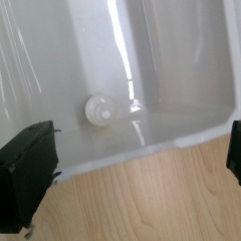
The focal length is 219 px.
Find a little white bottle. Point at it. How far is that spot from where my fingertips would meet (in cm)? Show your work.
Where the fingertips would meet: at (141, 133), depth: about 11.2 cm
Little white bottle: at (101, 109), depth: about 24.6 cm
Forward = object depth - fingertip depth = 24.6 - 11.2 = 13.4 cm
Right of the fingertips: about -3.5 cm
Down from the fingertips: about -1.8 cm
Total distance = sqrt(forward^2 + right^2 + down^2) = sqrt(13.4^2 + (-3.5)^2 + (-1.8)^2) = 14.0 cm
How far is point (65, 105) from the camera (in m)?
0.248
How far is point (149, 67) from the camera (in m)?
0.260
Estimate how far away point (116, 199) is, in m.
0.271
